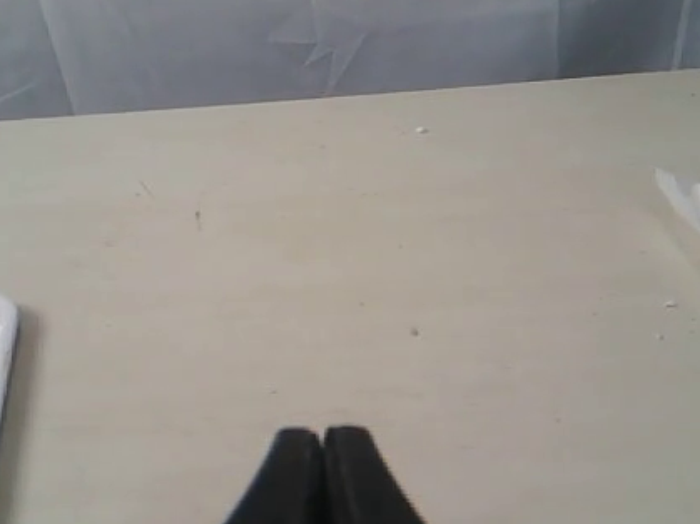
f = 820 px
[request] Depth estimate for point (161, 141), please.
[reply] around 24.6 inches
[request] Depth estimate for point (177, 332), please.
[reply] around 16.7 inches
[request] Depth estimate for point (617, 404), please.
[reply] around 14.4 inches
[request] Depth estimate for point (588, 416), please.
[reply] around 14.2 inches
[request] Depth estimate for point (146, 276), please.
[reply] around 18.5 inches
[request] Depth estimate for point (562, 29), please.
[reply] around 28.9 inches
